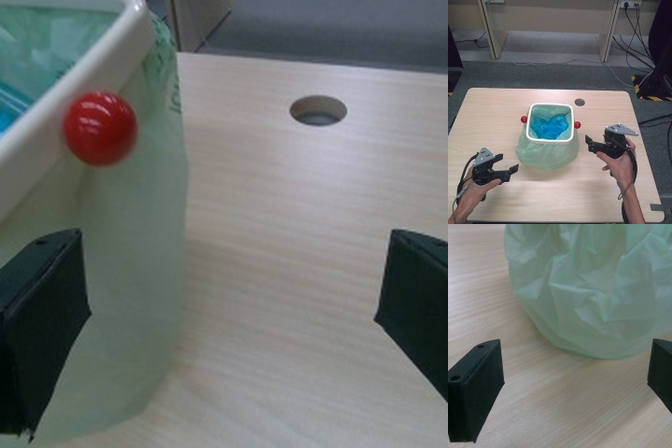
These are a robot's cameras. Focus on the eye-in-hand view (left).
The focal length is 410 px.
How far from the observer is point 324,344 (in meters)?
0.227

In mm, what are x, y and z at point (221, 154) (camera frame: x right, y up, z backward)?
(-3, 59, -340)

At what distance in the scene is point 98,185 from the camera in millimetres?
162

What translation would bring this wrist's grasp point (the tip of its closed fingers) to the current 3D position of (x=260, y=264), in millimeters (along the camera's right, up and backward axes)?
(22, -19, -151)

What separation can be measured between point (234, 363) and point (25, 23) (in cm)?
22.0

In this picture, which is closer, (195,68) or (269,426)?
(269,426)

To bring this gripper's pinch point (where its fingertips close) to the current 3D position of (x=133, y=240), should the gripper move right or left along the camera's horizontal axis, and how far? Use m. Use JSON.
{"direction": "left", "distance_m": 0.046}

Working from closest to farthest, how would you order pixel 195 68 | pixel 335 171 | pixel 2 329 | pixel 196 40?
1. pixel 2 329
2. pixel 335 171
3. pixel 195 68
4. pixel 196 40

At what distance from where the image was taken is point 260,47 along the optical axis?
5.944 ft

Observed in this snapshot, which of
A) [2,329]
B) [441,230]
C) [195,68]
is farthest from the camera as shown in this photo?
[195,68]

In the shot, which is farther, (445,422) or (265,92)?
(265,92)

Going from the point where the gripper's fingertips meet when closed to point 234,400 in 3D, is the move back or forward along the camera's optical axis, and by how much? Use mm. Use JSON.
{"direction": "forward", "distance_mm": 97}

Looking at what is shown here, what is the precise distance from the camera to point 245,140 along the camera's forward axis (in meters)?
0.350

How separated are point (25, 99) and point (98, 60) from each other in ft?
0.367

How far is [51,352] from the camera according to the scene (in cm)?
7.5

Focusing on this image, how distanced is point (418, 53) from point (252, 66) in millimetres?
1571

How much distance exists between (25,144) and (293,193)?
21.5cm

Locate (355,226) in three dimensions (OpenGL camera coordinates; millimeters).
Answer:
(88, -2, -279)

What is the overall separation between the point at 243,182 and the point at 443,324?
242mm

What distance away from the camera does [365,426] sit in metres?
0.199

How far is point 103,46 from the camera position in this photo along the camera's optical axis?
150 millimetres

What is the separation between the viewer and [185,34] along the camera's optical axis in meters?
1.723

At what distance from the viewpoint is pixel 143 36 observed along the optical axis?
0.165 metres

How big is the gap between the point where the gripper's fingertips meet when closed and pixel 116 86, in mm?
84

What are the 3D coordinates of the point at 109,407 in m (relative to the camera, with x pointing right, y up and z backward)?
(-0.061, -0.097, -0.210)

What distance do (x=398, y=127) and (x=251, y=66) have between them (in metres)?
0.170

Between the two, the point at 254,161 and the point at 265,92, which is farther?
the point at 265,92
